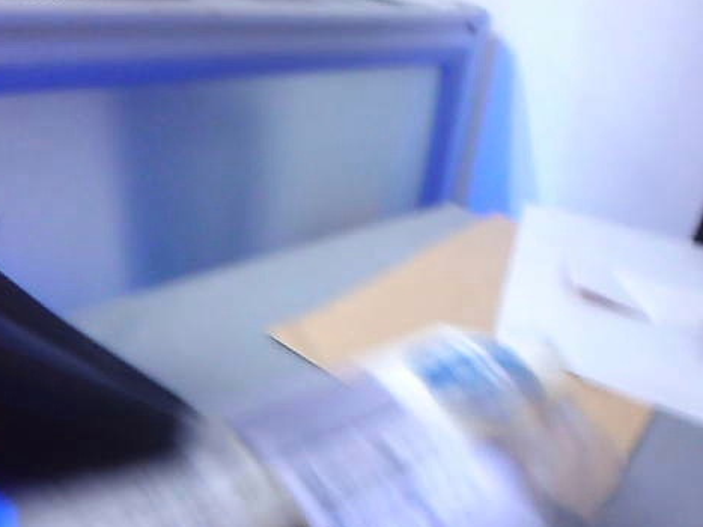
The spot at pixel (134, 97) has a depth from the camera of 44.4 centimeters.
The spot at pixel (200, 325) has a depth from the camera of 29.9 centimeters.
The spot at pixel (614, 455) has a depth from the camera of 25.8 centimeters.
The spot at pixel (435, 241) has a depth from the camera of 41.0 centimeters.
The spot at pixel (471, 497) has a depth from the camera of 13.8 centimeters.
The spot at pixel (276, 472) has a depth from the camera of 13.5 centimeters.
